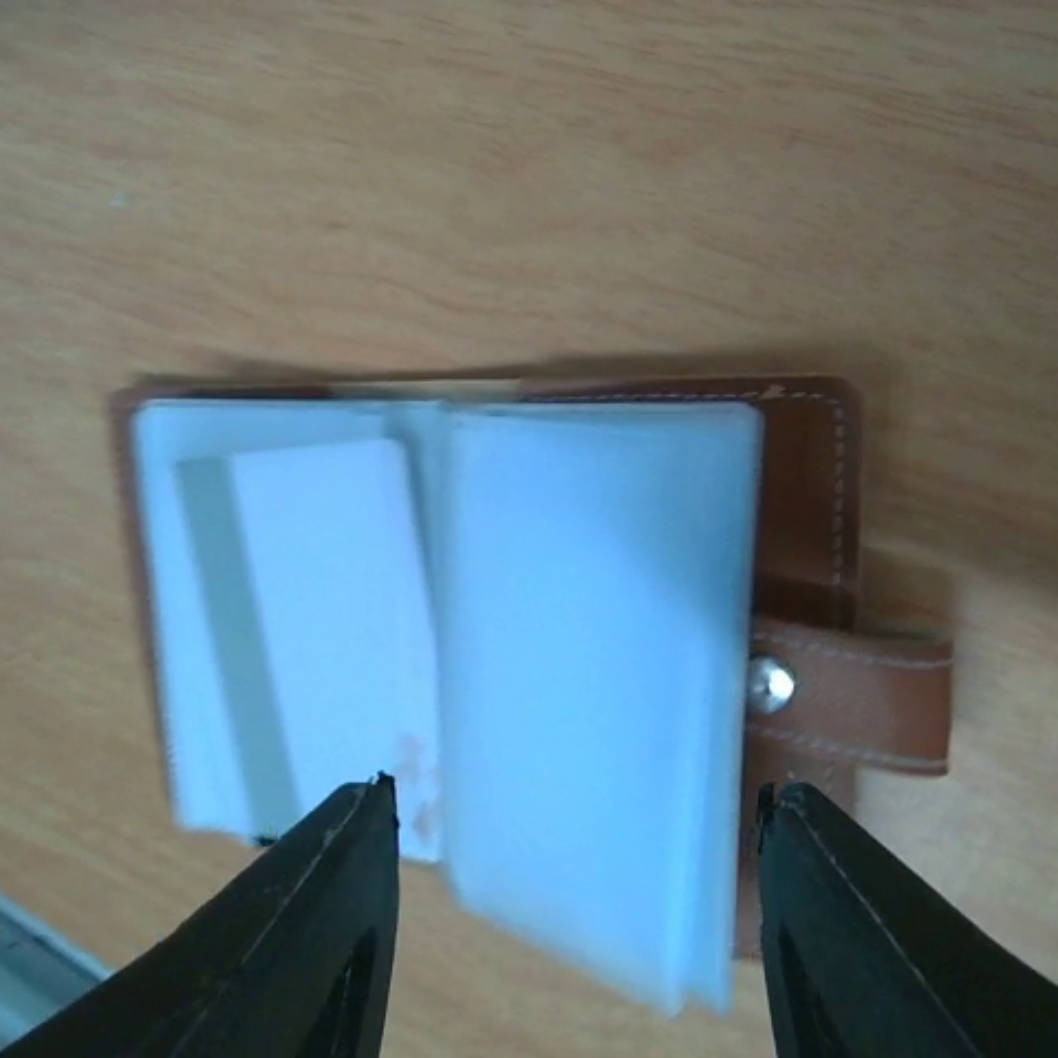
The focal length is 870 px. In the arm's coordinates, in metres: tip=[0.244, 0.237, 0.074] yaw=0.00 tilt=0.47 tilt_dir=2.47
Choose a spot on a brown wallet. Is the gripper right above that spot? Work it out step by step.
Brown wallet: at (845, 699)
Spot straight below the gripper: (681, 696)
Offset right in the picture ≈ 0.024 m
Offset up in the picture ≈ 0.001 m
Picture right, in the arm's axes = (cos(yaw), sin(yaw)) = (cos(0.00), sin(0.00)) = (1.000, 0.000)
Picture up, in the arm's axes = (-sin(yaw), cos(yaw)) = (0.000, 1.000)
Move = offset right * picture right + offset up * picture up = 0.024 * (1.000, 0.000) + 0.001 * (0.000, 1.000) = (0.024, 0.001) m
Target = tip + move = (0.244, 0.237) + (0.024, 0.001) = (0.268, 0.238) m
Length of the move = sqrt(0.024^2 + 0.001^2) = 0.024 m
Lined up (within 0.02 m)? 0.024 >= 0.02, so no
